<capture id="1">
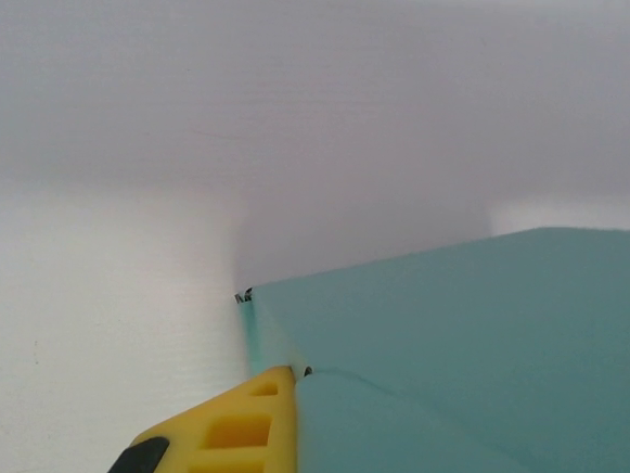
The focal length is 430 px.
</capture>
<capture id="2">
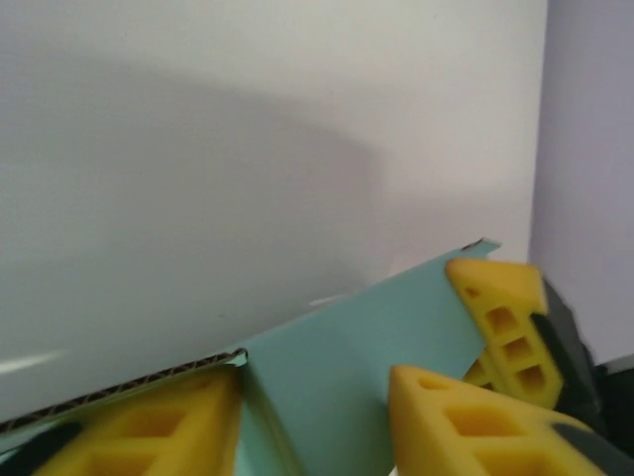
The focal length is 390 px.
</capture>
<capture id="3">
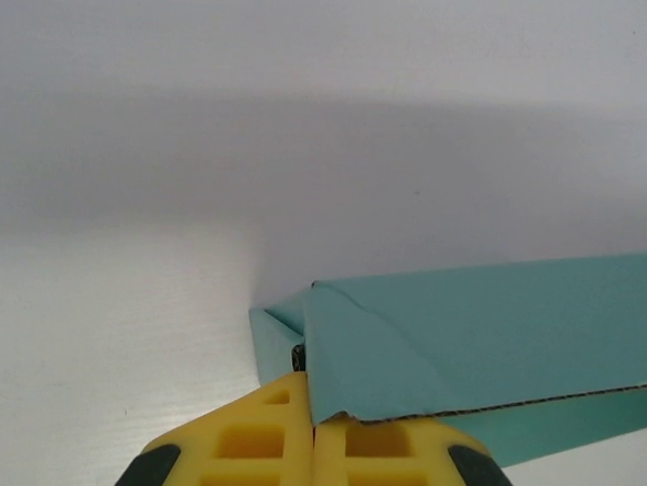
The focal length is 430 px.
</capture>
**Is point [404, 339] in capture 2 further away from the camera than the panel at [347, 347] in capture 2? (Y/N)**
Y

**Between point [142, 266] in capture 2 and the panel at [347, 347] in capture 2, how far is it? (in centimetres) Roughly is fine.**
~12 cm

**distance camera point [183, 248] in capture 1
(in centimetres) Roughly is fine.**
Depth: 20 cm.

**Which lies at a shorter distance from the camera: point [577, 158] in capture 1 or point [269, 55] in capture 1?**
It looks like point [269, 55] in capture 1 is nearer.

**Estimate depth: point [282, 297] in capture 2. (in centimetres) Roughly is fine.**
About 25 cm from the camera.

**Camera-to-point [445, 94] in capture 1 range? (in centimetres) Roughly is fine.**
I'd estimate 25 cm.

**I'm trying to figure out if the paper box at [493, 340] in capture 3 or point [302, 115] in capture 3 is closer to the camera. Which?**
The nearer one is the paper box at [493, 340] in capture 3.

